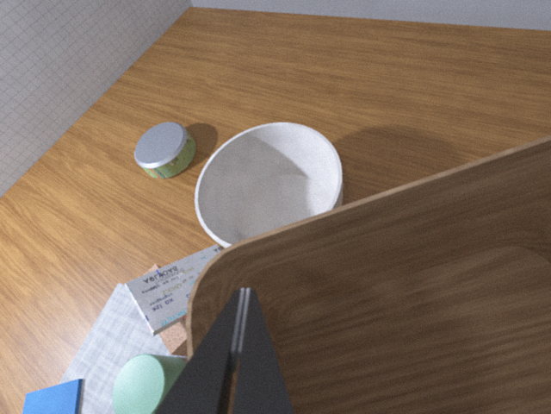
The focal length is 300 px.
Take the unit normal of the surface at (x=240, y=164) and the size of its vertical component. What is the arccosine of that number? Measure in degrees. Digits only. 83
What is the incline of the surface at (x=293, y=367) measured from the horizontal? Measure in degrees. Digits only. 0
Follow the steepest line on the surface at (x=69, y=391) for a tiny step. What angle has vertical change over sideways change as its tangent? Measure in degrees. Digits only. 0
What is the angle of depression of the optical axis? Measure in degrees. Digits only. 57
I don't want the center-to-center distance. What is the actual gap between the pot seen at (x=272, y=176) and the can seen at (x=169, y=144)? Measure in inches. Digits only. 4.1
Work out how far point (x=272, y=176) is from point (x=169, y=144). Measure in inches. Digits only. 6.2
